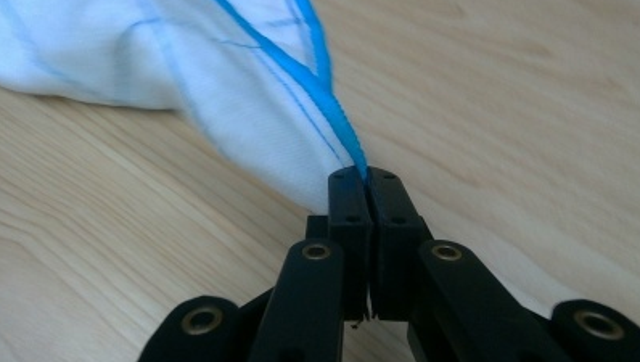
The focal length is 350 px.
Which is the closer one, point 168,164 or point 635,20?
point 168,164

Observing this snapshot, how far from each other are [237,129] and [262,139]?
0.01 meters

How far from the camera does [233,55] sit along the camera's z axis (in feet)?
0.47

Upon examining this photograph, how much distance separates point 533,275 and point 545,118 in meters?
0.08

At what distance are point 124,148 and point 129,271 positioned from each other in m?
0.05

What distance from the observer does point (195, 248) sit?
0.410ft

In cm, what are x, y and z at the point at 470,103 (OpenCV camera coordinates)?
(7.0, -3.6, 16.1)

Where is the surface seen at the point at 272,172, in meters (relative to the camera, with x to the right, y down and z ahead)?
(-0.016, -0.003, 0.116)

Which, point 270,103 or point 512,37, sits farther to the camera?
point 512,37

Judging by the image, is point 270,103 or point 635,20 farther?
point 635,20

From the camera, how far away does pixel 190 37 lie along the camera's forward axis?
139mm

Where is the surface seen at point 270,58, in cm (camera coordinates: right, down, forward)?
(-2.0, -5.0, 14.2)

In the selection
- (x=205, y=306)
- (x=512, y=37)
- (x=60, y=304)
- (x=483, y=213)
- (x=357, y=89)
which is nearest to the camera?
(x=205, y=306)

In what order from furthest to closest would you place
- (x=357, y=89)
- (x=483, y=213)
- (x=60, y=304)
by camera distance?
(x=357, y=89) > (x=483, y=213) > (x=60, y=304)

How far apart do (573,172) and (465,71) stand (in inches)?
2.62

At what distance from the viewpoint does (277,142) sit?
120 mm

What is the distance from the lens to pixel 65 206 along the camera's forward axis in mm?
130

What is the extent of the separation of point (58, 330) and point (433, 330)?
11.5 cm

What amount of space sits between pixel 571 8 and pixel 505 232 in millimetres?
152

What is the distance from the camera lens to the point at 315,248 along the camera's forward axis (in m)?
0.07

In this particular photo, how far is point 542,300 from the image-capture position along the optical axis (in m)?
0.12

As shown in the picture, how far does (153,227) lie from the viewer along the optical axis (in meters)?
0.13

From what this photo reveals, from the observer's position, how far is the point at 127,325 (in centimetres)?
11.3
